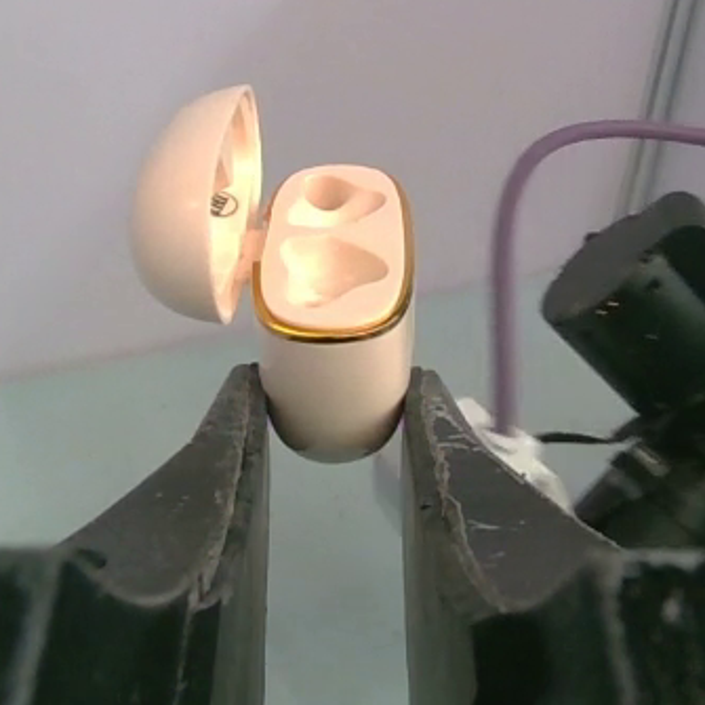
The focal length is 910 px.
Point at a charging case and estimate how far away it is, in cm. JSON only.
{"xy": [314, 245], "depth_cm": 13.1}
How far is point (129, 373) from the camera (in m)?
0.805
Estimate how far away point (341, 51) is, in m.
0.819
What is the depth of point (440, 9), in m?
0.856
